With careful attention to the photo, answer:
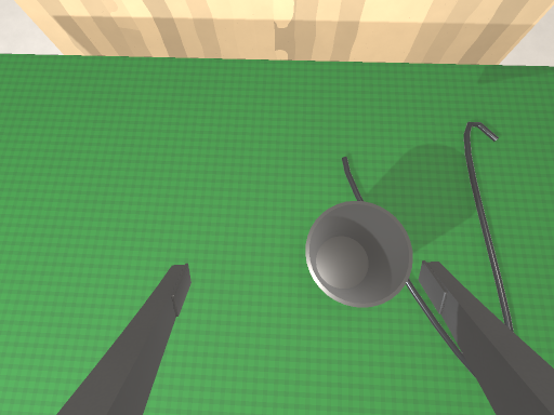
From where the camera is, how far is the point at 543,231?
0.343 m

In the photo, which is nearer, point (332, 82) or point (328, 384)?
point (328, 384)

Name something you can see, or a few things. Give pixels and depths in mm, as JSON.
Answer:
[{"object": "cup", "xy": [359, 254], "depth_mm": 337}]

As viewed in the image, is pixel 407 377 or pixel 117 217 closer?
pixel 407 377

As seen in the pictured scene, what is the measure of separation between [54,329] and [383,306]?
33.6 cm

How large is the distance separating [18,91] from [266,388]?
46.1cm

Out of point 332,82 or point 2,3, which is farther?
point 2,3

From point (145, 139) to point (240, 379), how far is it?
286mm

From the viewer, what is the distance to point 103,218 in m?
0.358

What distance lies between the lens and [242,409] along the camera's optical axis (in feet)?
0.999

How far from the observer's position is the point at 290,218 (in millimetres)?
353

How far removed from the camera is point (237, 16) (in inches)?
25.86

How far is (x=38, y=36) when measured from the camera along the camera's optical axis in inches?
58.16

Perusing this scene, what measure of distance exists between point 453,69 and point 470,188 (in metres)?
0.157

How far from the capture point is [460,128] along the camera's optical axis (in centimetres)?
37.8

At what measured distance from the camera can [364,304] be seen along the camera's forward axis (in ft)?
0.818

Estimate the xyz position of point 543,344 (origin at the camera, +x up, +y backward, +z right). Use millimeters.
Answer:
(-134, -314, 261)

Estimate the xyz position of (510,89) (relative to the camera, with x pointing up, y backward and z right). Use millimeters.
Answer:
(144, -391, 284)
